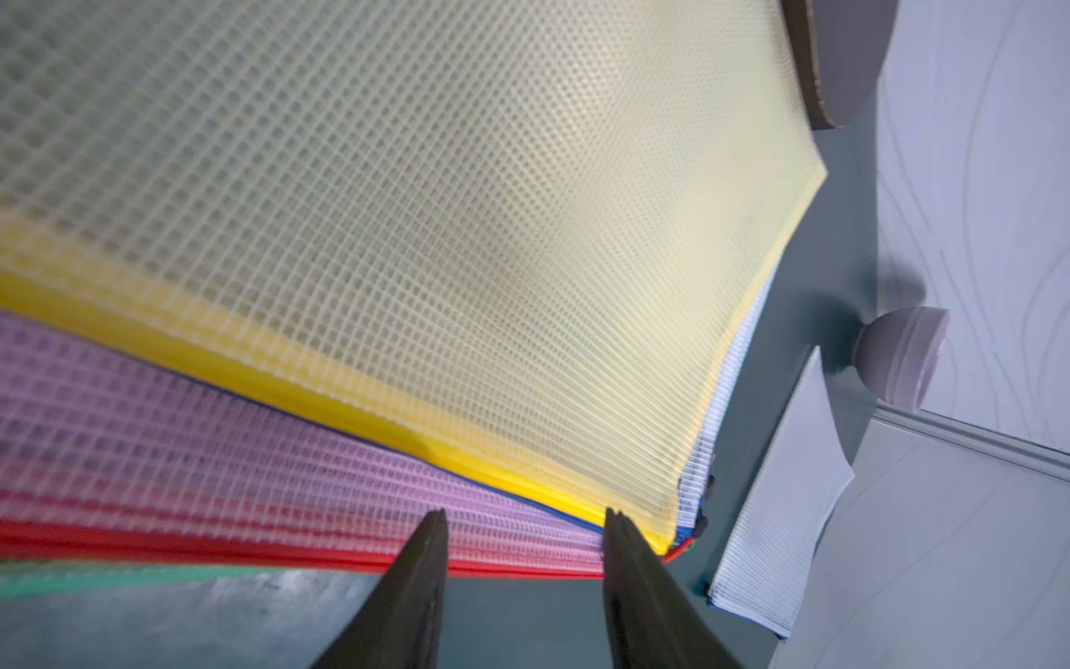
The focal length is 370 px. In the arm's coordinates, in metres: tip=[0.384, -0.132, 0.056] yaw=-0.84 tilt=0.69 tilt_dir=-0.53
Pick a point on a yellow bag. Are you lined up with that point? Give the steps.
Yellow bag: at (462, 232)
Going straight down, the gripper lands at: (466, 469)
Gap right in the image ≈ 0.003 m
Gap up in the image ≈ 0.070 m
Image right, in the arm's axes = (cos(yaw), sin(yaw)) = (cos(-0.84), sin(-0.84)) = (0.667, -0.745)
Image up, in the arm's axes = (-sin(yaw), cos(yaw)) = (0.745, 0.667)
Move = gap right * image right + gap up * image up = 0.003 * (0.667, -0.745) + 0.070 * (0.745, 0.667) = (0.054, 0.044) m
Goal = tip + move = (0.384, -0.132) + (0.054, 0.044) = (0.438, -0.088) m
Distance to move = sqrt(0.054^2 + 0.044^2) = 0.070 m
Lined up (within 0.02 m)? 0.070 >= 0.02, so no
